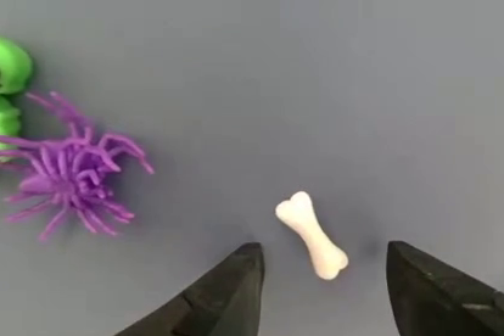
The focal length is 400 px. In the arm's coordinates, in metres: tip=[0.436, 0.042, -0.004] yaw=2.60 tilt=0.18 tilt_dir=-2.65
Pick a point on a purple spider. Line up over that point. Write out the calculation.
Purple spider: at (71, 173)
Going straight down, the gripper lands at: (319, 265)
Error right in the image ≈ -0.060 m
Error up in the image ≈ 0.027 m
Image right, in the arm's axes = (cos(yaw), sin(yaw)) = (cos(2.60), sin(2.60)) = (-0.857, 0.516)
Image up, in the arm's axes = (-sin(yaw), cos(yaw)) = (-0.516, -0.857)
Move = error right · image right + error up · image up = -0.060 · (-0.857, 0.516) + 0.027 · (-0.516, -0.857) = (0.037, -0.054) m
Goal = tip + move = (0.436, 0.042) + (0.037, -0.054) = (0.473, -0.012) m
Distance to move = √(0.037² + (-0.054)²) = 0.065 m
Lined up to begin with (within 0.02 m)? 0.065 ≥ 0.02, so no
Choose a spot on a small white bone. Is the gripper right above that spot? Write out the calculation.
Small white bone: at (311, 234)
Going straight down, the gripper lands at: (319, 265)
Error right in the image ≈ -0.003 m
Error up in the image ≈ 0.010 m
Image right, in the arm's axes = (cos(yaw), sin(yaw)) = (cos(2.60), sin(2.60)) = (-0.857, 0.516)
Image up, in the arm's axes = (-sin(yaw), cos(yaw)) = (-0.516, -0.857)
Move = error right · image right + error up · image up = -0.003 · (-0.857, 0.516) + 0.010 · (-0.516, -0.857) = (-0.003, -0.010) m
Goal = tip + move = (0.436, 0.042) + (-0.003, -0.010) = (0.433, 0.032) m
Distance to move = √((-0.003)² + (-0.010)²) = 0.010 m
Lined up (within 0.02 m)? 0.010 < 0.02, so yes
